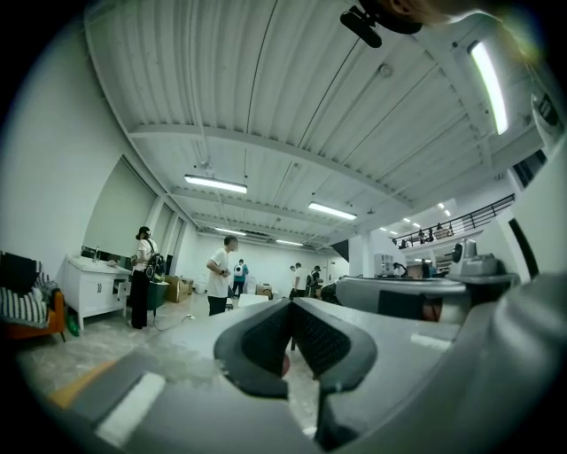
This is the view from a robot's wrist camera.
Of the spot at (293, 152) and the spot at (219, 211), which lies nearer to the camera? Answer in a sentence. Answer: I'd say the spot at (293, 152).
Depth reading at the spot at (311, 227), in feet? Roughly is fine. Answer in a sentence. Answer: I'd say 14 feet.
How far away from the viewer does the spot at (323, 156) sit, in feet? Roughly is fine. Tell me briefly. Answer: Somewhere near 6 feet.
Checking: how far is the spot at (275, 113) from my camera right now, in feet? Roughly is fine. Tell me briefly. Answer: 4 feet or so.
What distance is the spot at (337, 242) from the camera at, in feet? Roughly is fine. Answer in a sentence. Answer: It's roughly 16 feet from the lens.
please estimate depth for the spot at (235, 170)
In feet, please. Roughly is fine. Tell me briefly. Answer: Maybe 7 feet.
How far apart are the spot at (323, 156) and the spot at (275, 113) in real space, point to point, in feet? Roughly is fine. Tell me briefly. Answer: ~3 feet
